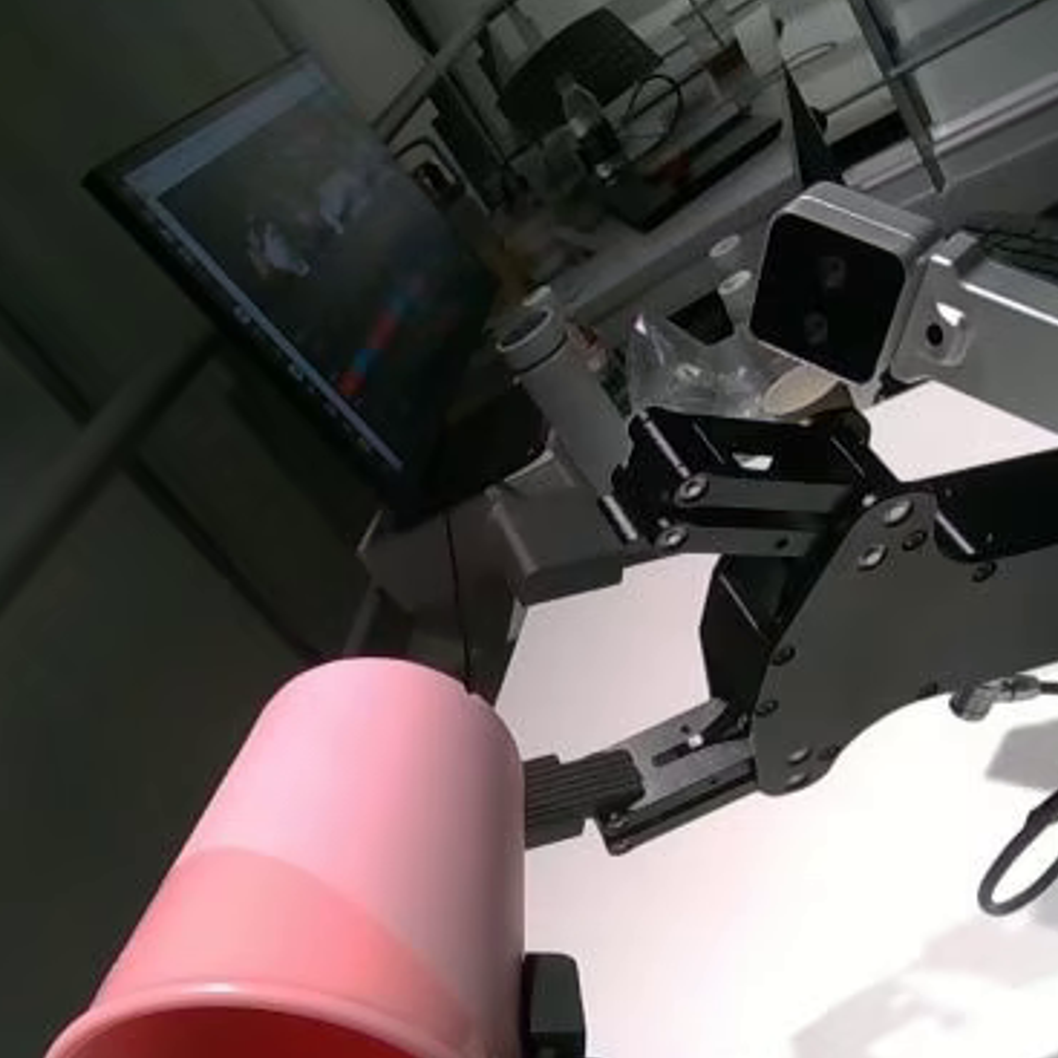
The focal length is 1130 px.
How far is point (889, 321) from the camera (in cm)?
30.1
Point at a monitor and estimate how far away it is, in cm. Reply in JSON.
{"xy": [301, 243], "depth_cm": 112.0}
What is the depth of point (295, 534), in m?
1.620
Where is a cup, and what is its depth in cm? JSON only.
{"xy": [341, 903], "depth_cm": 14.1}
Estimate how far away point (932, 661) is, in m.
0.235
